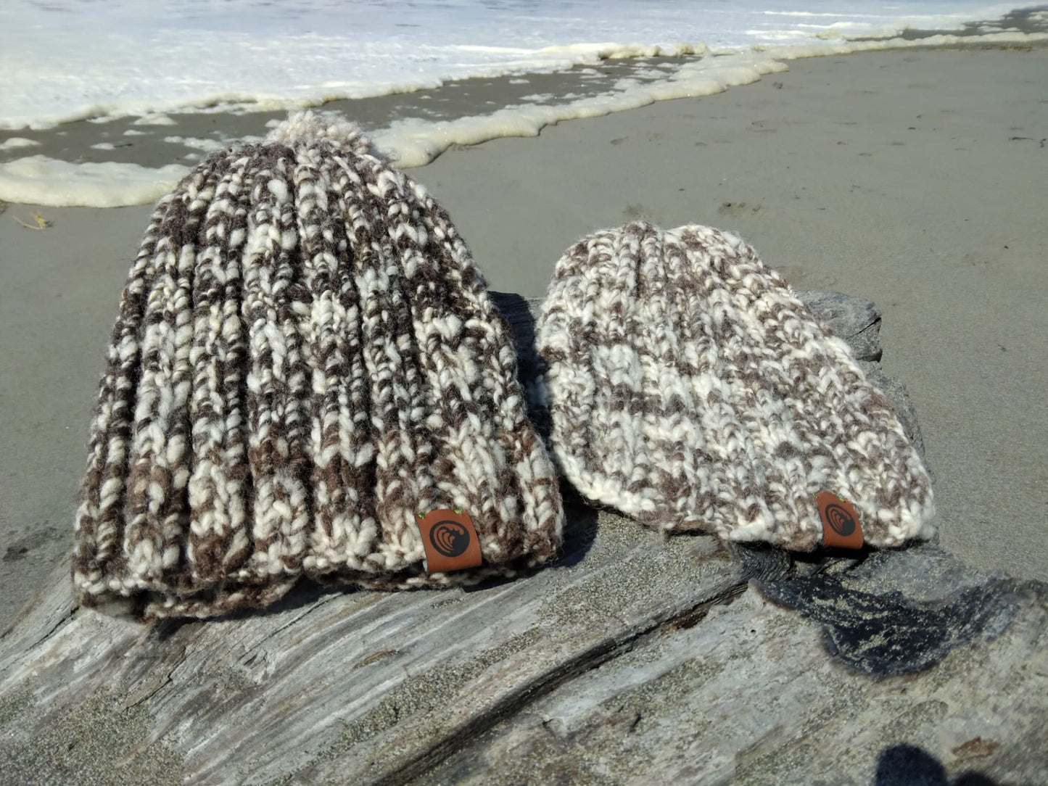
Give your best guess for how wide the knit hat crown at (304, 389) is. [mm] Format: JSON Answer: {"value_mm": 232}
Determine whether the brown leather tag at (449, 541) is narrower than 60 millimetres. Format: JSON Answer: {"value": true}
I want the one farther from the camera, the knit hat crown at (304, 389) or the yarn pom pom at (320, 131). Format: JSON Answer: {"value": "yarn pom pom"}
What's the distance to the brown leather tag at (449, 541) from the camera position? [mm] Format: JSON Answer: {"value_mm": 500}
